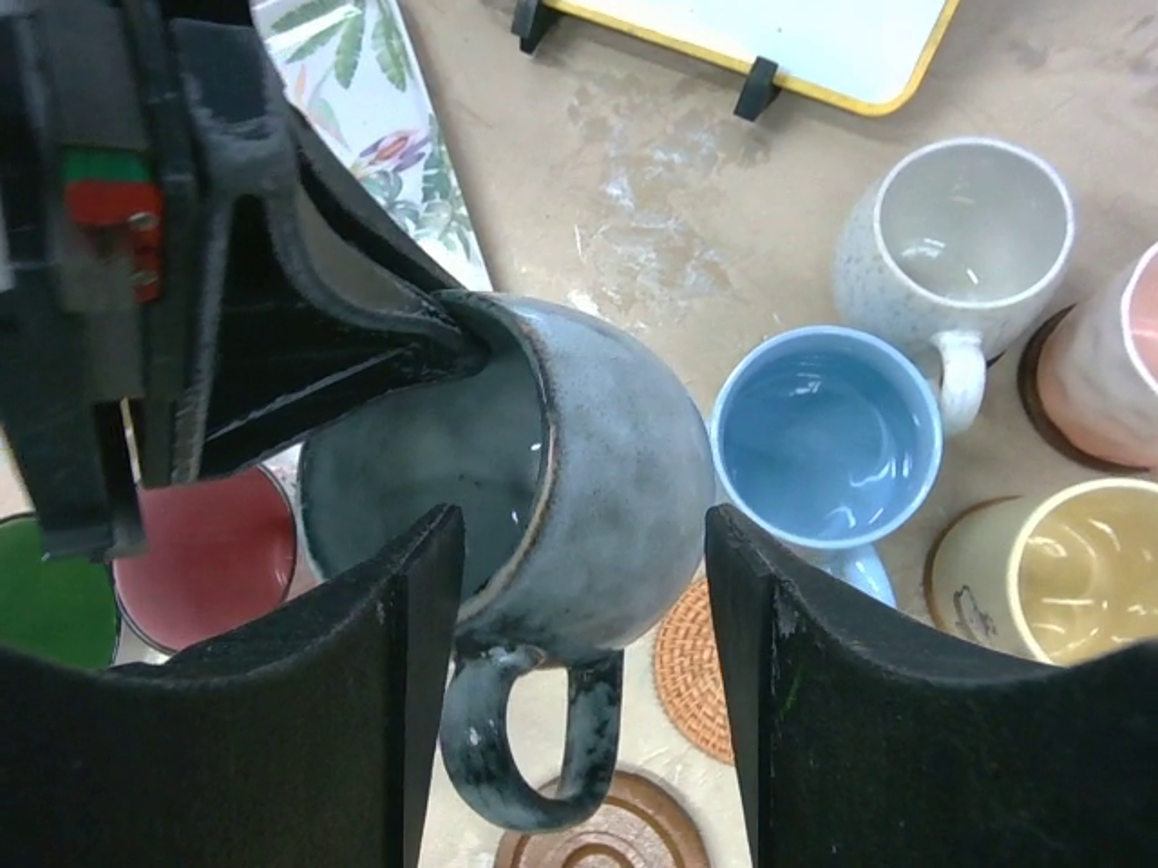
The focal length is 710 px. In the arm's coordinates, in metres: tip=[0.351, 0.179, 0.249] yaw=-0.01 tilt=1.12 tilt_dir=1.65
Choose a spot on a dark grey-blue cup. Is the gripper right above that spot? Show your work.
Dark grey-blue cup: pixel (597, 489)
Going straight down, the gripper lands at: (585, 518)
Gap right in the image: about 0.003 m
Gap up in the image: about 0.005 m
Image right, in the arm's axes = (cos(yaw), sin(yaw)) = (cos(-0.01), sin(-0.01)) = (1.000, -0.010)
Image up, in the arm's axes = (-sin(yaw), cos(yaw)) = (0.010, 1.000)
Move = gap right * image right + gap up * image up = 0.003 * (1.000, -0.010) + 0.005 * (0.010, 1.000) = (0.003, 0.005) m
Target = tip + move = (0.351, 0.179) + (0.003, 0.005) = (0.354, 0.184) m
Distance to move = sqrt(0.003^2 + 0.005^2) = 0.006 m
Lined up (within 0.02 m)? 0.006 < 0.02, so yes
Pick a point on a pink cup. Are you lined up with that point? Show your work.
Pink cup: pixel (1113, 362)
Going straight down, the gripper lands at: (585, 518)
Gap right in the image: about 0.182 m
Gap up in the image: about 0.073 m
Image right, in the arm's axes = (cos(yaw), sin(yaw)) = (cos(-0.01), sin(-0.01)) = (1.000, -0.010)
Image up, in the arm's axes = (-sin(yaw), cos(yaw)) = (0.010, 1.000)
Move = gap right * image right + gap up * image up = 0.182 * (1.000, -0.010) + 0.073 * (0.010, 1.000) = (0.183, 0.071) m
Target = tip + move = (0.351, 0.179) + (0.183, 0.071) = (0.534, 0.250) m
Distance to move = sqrt(0.183^2 + 0.071^2) = 0.196 m
Lined up (within 0.02 m)? 0.196 >= 0.02, so no
